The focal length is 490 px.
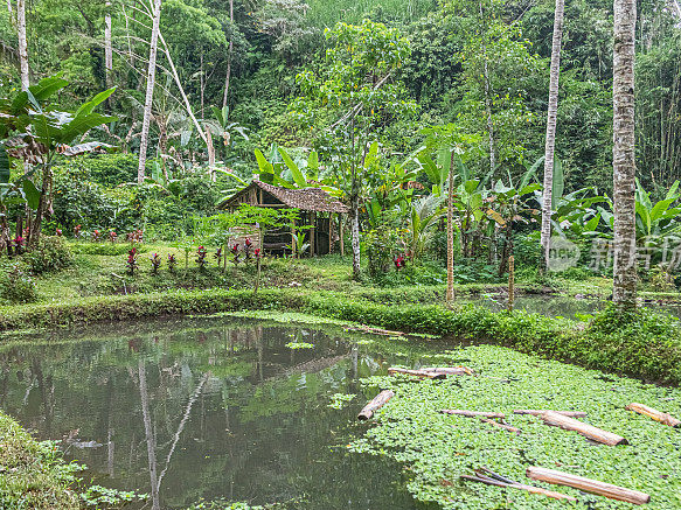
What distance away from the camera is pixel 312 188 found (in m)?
11.9

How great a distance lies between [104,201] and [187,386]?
30.9 ft

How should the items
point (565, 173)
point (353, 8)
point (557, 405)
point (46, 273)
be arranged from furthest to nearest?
point (353, 8), point (565, 173), point (46, 273), point (557, 405)

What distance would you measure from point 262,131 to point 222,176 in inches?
149

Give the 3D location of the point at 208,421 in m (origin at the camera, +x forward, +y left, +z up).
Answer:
(3.91, 1.05, -1.32)

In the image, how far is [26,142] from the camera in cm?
880

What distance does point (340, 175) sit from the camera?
11.5 m

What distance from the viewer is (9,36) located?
17.2 metres

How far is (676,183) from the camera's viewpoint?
11.0 m

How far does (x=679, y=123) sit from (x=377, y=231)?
10.4 meters

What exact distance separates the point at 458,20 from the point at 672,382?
1092 centimetres

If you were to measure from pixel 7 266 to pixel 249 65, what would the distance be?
18.7 metres

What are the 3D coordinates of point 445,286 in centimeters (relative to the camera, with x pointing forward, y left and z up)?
(998, -212, -64)

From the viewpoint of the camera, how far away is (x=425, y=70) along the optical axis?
1901 cm

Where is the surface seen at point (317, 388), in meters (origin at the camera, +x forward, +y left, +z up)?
(4.73, 0.22, -1.28)

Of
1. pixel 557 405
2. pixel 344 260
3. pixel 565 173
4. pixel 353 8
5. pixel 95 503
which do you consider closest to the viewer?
pixel 95 503

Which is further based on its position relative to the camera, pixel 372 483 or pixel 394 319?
pixel 394 319

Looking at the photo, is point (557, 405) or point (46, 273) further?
point (46, 273)

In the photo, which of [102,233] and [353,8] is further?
[353,8]

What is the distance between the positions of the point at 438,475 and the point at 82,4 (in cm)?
1764

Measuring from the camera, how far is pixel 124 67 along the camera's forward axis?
2006cm

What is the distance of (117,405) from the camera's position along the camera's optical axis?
4259 millimetres

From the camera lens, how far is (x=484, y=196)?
11672 millimetres
